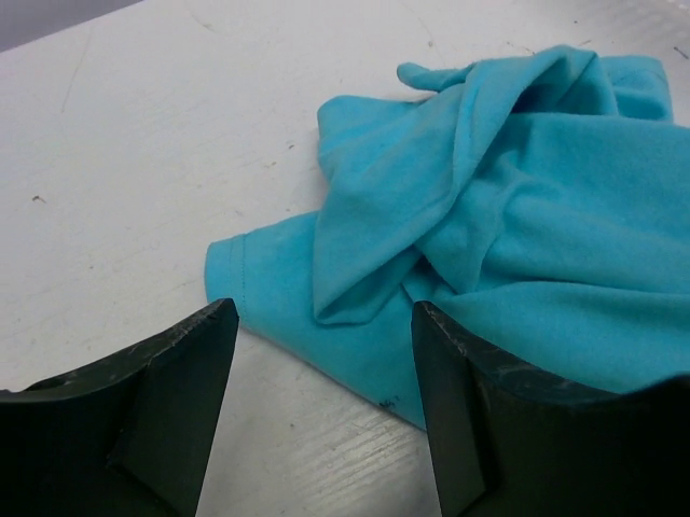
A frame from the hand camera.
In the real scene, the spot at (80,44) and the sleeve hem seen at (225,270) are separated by 0.25 meters, point to point.
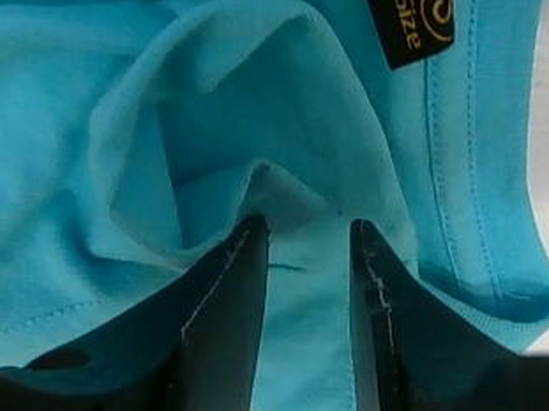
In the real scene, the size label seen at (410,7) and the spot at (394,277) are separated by 0.05 meters, point to point.
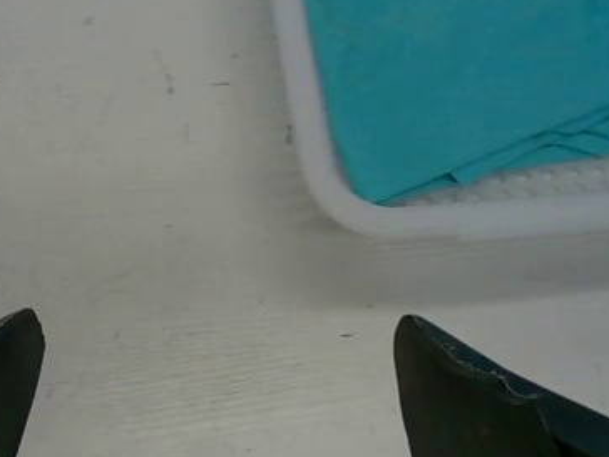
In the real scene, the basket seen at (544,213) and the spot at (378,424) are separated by 0.14 meters, point to point.
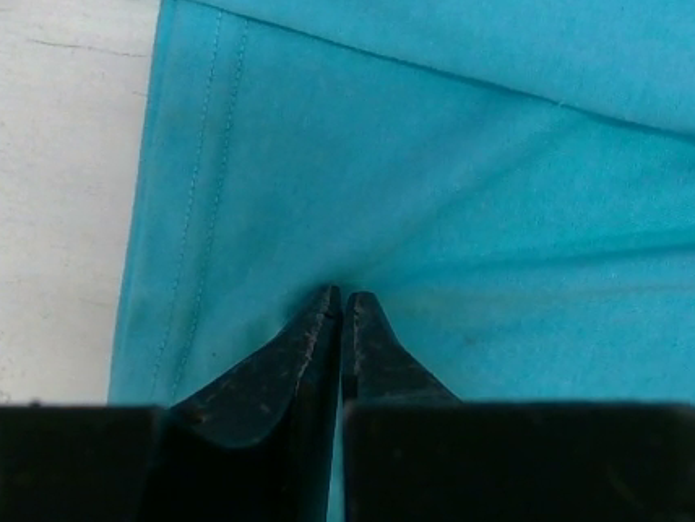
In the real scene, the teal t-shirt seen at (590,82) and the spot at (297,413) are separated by 0.10 meters, point to point.
